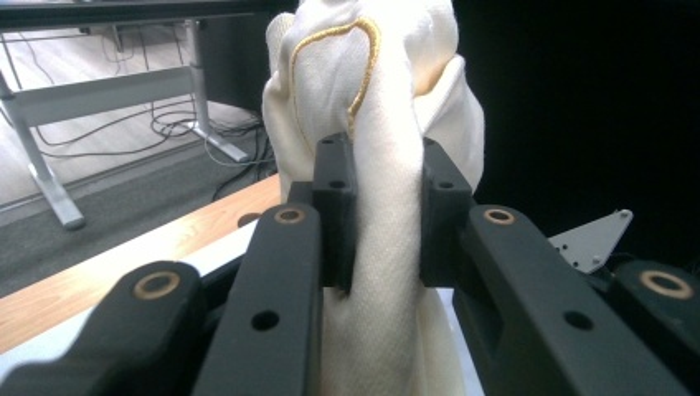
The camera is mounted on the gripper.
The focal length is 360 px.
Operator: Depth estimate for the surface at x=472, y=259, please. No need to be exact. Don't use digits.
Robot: Eight centimetres
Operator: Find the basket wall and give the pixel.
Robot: Basket wall not found
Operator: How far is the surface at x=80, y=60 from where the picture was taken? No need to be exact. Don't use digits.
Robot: Two hundred sixteen centimetres
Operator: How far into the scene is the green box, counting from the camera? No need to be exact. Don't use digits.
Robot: Green box not visible
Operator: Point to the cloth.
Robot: x=375, y=165
